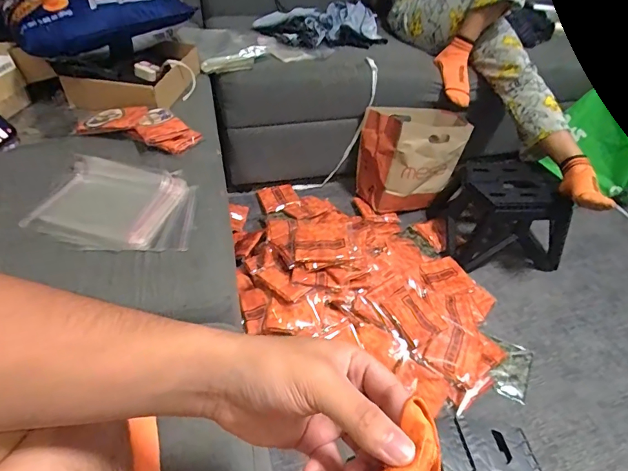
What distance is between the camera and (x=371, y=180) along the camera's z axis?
129.1cm

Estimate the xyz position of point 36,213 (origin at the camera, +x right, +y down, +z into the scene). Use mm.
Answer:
(-440, -35, 634)

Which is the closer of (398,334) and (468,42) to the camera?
(398,334)

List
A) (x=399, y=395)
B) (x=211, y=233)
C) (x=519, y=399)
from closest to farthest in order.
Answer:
(x=399, y=395) < (x=211, y=233) < (x=519, y=399)

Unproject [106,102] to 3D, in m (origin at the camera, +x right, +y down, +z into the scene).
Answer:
(-0.438, -0.279, 0.841)

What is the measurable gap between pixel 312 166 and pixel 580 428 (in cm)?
99.2

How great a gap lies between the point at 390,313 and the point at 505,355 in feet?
0.984

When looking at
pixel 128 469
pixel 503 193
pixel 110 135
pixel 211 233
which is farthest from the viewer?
pixel 503 193

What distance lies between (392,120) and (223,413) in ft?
3.680

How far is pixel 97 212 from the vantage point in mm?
645

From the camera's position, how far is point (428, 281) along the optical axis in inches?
41.59

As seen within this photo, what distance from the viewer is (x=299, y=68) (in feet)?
3.724

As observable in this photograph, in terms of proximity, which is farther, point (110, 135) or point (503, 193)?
point (503, 193)

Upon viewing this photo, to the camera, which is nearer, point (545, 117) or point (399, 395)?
point (399, 395)

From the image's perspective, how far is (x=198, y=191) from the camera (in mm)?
708

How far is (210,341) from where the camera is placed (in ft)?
0.828

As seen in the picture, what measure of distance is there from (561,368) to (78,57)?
128.2 cm

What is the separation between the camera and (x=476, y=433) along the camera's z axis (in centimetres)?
62.2

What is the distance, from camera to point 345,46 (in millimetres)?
1210

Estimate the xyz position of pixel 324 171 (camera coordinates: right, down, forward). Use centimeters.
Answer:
(3.7, -22.0, 136.7)

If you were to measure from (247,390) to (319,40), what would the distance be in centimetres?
119.3

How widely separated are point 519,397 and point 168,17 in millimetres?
1152

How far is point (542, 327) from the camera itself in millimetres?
1044
